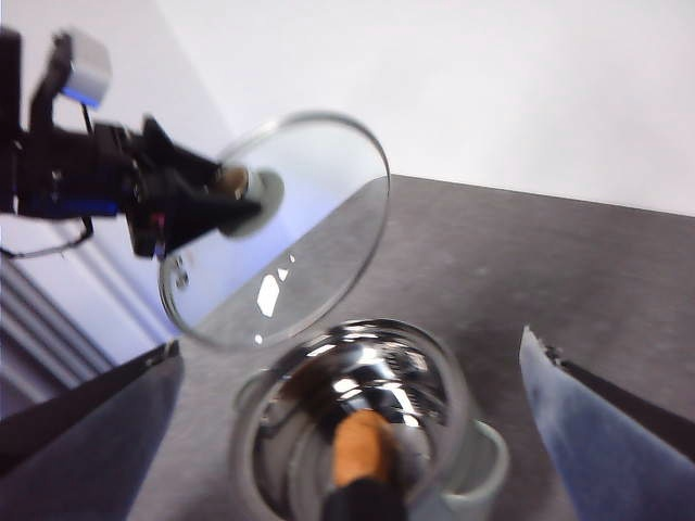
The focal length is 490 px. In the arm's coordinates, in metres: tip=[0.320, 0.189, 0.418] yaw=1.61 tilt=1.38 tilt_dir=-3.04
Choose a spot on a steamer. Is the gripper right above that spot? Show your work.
Steamer: at (462, 408)
Where the gripper would land: below the picture
Offset right in the picture ≈ 0.018 m
Offset up in the picture ≈ 0.182 m
Picture right, in the arm's axes = (cos(yaw), sin(yaw)) = (cos(1.61), sin(1.61)) = (-0.039, 0.999)
Picture up, in the arm's axes = (-sin(yaw), cos(yaw)) = (-0.999, -0.039)
Move = offset right × picture right + offset up × picture up = 0.018 × (-0.039, 0.999) + 0.182 × (-0.999, -0.039) = (-0.183, 0.011) m
Goal = tip + move = (0.320, 0.189) + (-0.183, 0.011) = (0.137, 0.200) m
Distance to move = √((-0.183)² + 0.011²) = 0.183 m
Lined up (within 0.02 m)? 0.183 ≥ 0.02, so no
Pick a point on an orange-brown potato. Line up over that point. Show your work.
Orange-brown potato: at (364, 448)
Where the gripper would land: below the picture
Offset right in the picture ≈ -0.084 m
Offset up in the picture ≈ 0.204 m
Picture right, in the arm's axes = (cos(yaw), sin(yaw)) = (cos(1.61), sin(1.61)) = (-0.039, 0.999)
Picture up, in the arm's axes = (-sin(yaw), cos(yaw)) = (-0.999, -0.039)
Move = offset right × picture right + offset up × picture up = -0.084 × (-0.039, 0.999) + 0.204 × (-0.999, -0.039) = (-0.201, -0.092) m
Goal = tip + move = (0.320, 0.189) + (-0.201, -0.092) = (0.119, 0.097) m
Distance to move = √((-0.201)² + (-0.092)²) = 0.221 m
Lined up to begin with (within 0.02 m)? 0.221 ≥ 0.02, so no
